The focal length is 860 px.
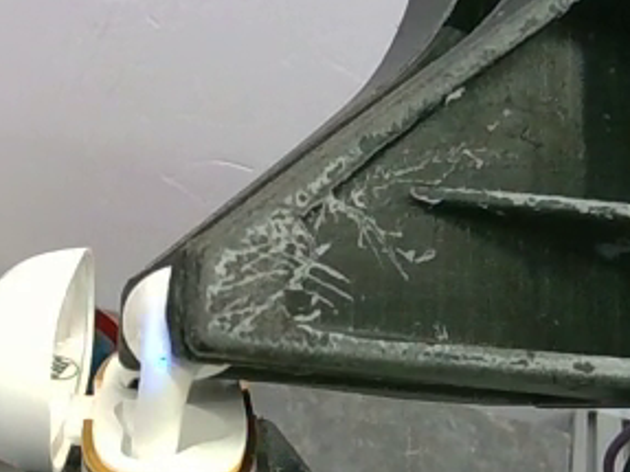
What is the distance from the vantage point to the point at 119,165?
2.901 feet

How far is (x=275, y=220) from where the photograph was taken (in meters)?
0.104

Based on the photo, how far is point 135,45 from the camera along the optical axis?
33.42 inches

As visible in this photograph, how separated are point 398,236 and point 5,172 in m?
0.889

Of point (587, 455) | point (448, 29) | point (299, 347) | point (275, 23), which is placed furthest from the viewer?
point (275, 23)

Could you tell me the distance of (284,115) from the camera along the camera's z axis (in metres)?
0.824

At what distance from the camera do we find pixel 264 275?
0.335ft

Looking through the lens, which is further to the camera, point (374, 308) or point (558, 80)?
point (558, 80)

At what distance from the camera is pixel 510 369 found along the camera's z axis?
0.112 m

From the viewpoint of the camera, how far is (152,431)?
102 mm

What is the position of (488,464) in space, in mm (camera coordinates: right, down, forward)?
(140, 186, 711)

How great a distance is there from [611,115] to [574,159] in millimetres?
11

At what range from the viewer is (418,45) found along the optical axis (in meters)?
0.162

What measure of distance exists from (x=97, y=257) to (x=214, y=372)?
33.10 inches

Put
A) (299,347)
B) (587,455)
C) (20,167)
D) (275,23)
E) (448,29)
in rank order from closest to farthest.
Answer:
(299,347), (448,29), (587,455), (275,23), (20,167)

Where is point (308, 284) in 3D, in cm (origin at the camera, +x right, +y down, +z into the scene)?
(-0.1, 0.6, 10.5)

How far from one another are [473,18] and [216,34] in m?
0.687

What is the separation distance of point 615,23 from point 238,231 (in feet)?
0.233

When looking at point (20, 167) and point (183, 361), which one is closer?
point (183, 361)

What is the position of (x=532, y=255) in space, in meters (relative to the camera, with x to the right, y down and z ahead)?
(0.029, 0.003, 0.124)

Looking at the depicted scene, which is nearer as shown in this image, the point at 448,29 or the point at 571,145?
the point at 571,145

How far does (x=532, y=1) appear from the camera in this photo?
127 mm

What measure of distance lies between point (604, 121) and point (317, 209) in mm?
53
